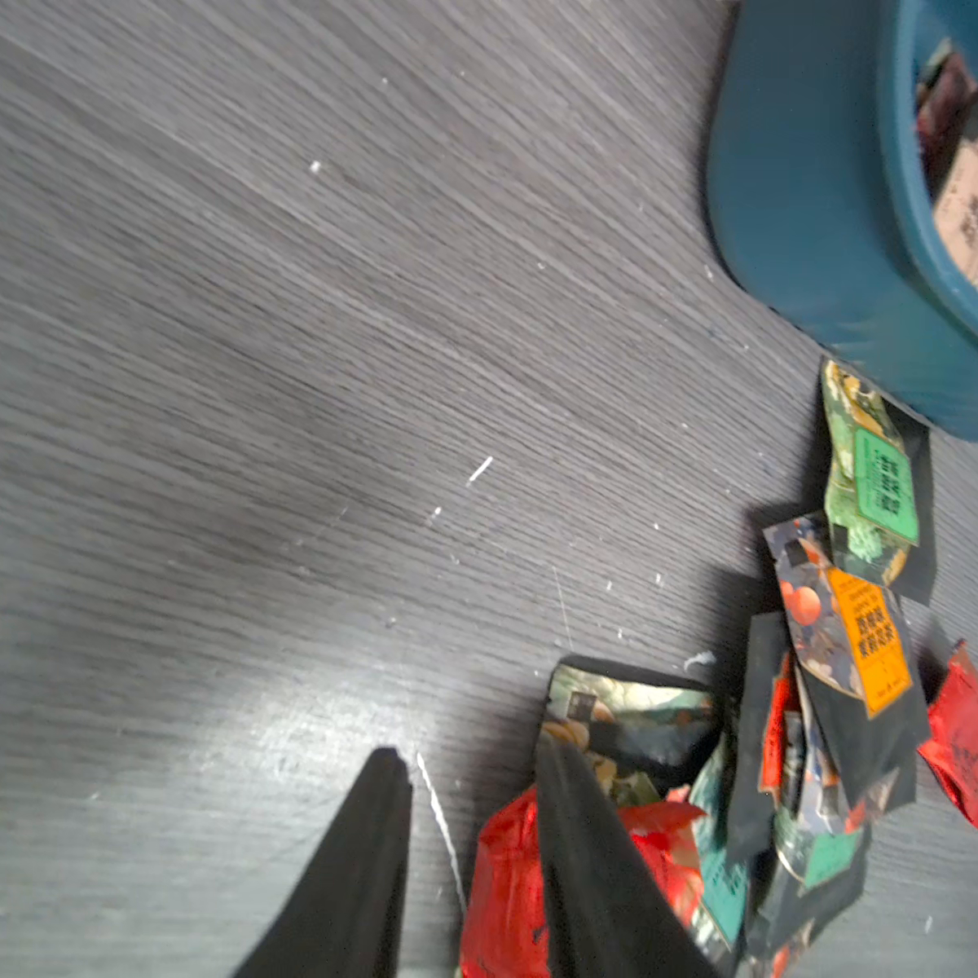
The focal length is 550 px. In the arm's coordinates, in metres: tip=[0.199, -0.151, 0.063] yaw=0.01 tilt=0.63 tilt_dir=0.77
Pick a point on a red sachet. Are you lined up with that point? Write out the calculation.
Red sachet: at (501, 882)
Where the gripper would land if lowered vertically: (363, 674)
Gap right in the image ~ 0.029 m
Gap up in the image ~ -0.049 m
Image right, in the arm's axes = (cos(yaw), sin(yaw)) = (cos(0.01), sin(0.01)) = (1.000, 0.010)
Image up, in the arm's axes = (-sin(yaw), cos(yaw)) = (-0.010, 1.000)
Move = gap right * image right + gap up * image up = 0.029 * (1.000, 0.010) + (-0.049) * (-0.010, 1.000) = (0.029, -0.049) m
New position = tip + move = (0.199, -0.151) + (0.029, -0.049) = (0.228, -0.200) m
Distance to move = sqrt(0.029**2 + (-0.049)**2) = 0.057 m
Lined up (within 0.02 m)? 0.057 >= 0.02, so no
